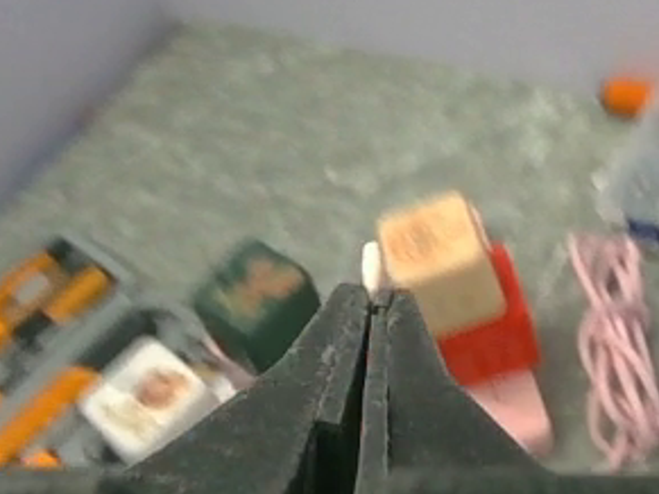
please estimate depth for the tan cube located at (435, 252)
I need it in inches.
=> 22.1 inches.
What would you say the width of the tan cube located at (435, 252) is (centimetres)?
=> 5.6 centimetres.
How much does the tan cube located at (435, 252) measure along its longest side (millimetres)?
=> 79 millimetres.
